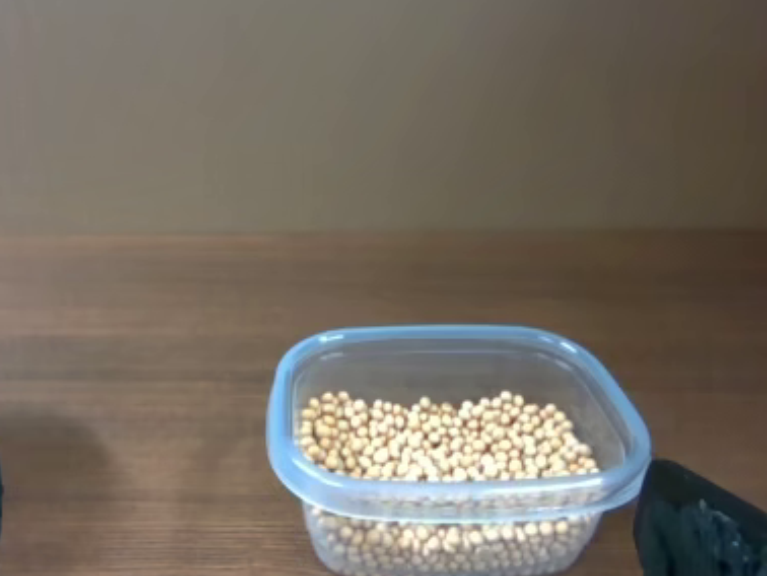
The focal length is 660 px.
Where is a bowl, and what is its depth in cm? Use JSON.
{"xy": [423, 532], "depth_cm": 26.5}
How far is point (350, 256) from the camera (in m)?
0.59
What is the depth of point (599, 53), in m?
0.58
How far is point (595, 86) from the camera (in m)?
0.59
